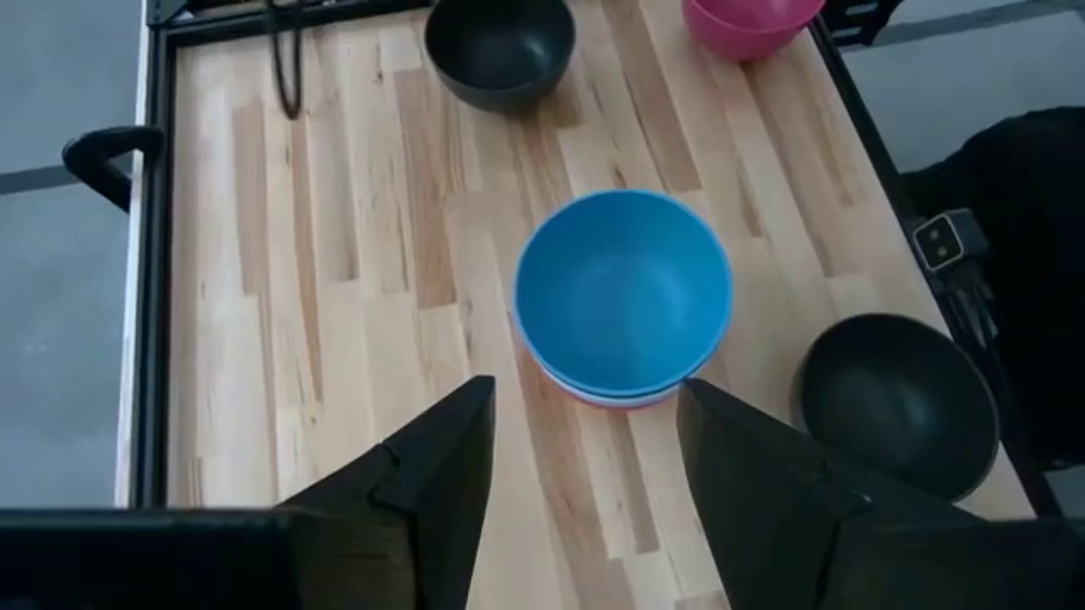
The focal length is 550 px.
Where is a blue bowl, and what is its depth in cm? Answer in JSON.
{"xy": [623, 271], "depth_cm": 44.0}
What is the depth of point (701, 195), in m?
0.566
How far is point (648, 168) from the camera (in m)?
0.578
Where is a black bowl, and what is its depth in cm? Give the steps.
Position in the image: (499, 43)
Edges: (429, 55), (570, 55)
Size in the image = 570 - 429 = 141 px
Real size ≈ 14.4 cm
Distance = focal length * real size / size in the image = 550 * 14.4 / 141 = 56.2 cm
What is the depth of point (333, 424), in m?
0.493
